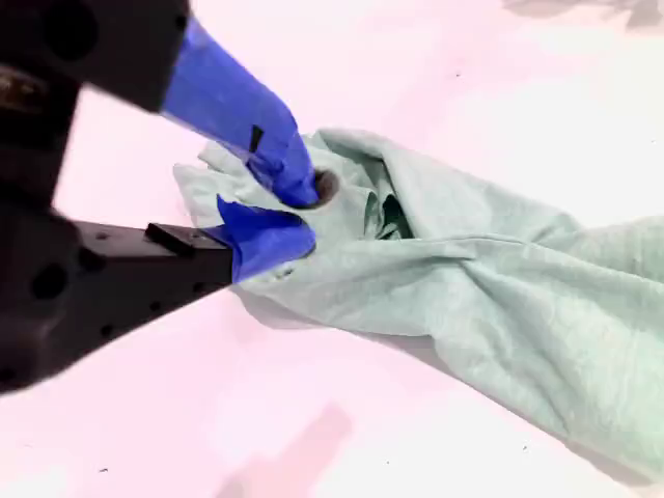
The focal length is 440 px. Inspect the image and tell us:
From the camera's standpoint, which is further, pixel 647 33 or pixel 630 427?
pixel 647 33

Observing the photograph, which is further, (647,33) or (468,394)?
(647,33)

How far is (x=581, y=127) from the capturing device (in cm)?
24.3

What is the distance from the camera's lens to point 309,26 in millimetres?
407

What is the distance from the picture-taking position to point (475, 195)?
0.217 metres

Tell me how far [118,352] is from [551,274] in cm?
22.9

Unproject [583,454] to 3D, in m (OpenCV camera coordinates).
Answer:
(0.079, 0.082, 0.159)

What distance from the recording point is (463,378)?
0.181m

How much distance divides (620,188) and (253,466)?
0.704 ft

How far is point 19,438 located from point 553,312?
0.899 feet

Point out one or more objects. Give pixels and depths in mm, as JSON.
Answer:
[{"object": "white table", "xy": [157, 435], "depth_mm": 216}]

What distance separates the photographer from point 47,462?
0.226 meters

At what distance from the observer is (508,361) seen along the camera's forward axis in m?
0.176

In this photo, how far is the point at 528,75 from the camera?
28.0cm

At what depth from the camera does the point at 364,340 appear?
0.210 m

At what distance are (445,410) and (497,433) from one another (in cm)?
2.1

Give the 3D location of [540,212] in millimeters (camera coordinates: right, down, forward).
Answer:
(84, -14, 204)

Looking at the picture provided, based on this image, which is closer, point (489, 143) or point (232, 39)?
point (489, 143)
